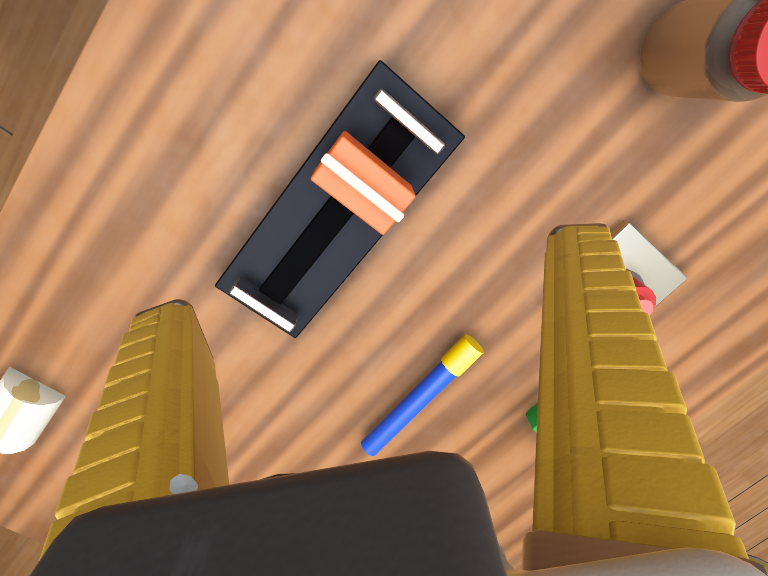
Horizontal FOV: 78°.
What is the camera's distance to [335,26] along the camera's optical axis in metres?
0.371

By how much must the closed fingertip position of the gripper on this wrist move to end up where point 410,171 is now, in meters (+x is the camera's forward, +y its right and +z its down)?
(0.225, 0.026, -0.100)

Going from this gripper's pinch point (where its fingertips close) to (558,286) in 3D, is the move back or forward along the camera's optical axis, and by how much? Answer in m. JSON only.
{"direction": "back", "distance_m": 0.048}

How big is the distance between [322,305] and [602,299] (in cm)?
35.2

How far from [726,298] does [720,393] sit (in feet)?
0.397

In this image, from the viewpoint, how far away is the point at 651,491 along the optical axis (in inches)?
2.47

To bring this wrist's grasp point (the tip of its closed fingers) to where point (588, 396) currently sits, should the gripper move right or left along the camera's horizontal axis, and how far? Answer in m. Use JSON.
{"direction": "right", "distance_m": 0.039}

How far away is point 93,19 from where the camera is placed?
3.314ft

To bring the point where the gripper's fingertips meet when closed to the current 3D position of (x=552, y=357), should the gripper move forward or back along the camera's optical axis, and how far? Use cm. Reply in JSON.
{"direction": "back", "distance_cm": 7.2}

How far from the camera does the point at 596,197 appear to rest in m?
0.434

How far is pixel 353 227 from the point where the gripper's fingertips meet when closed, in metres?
0.251

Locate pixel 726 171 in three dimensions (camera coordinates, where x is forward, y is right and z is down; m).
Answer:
(0.428, 0.308, -0.105)

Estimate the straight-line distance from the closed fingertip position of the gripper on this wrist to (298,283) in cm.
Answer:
27.4

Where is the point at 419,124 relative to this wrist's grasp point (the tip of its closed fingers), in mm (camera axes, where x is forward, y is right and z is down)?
(188, 31, -126)

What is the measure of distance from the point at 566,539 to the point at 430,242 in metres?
0.397

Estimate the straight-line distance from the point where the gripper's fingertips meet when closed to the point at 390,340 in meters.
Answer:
0.324

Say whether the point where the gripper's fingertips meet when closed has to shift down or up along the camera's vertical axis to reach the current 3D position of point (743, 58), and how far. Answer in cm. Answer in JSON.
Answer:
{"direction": "up", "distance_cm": 14.2}

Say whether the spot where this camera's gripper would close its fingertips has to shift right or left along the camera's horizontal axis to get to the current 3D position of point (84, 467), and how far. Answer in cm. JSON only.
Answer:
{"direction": "left", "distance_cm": 5.3}

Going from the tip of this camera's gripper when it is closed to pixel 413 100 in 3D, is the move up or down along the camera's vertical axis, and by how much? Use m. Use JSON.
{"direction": "up", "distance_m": 0.150}

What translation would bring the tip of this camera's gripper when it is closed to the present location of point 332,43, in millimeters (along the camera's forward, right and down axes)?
(207, -37, -197)
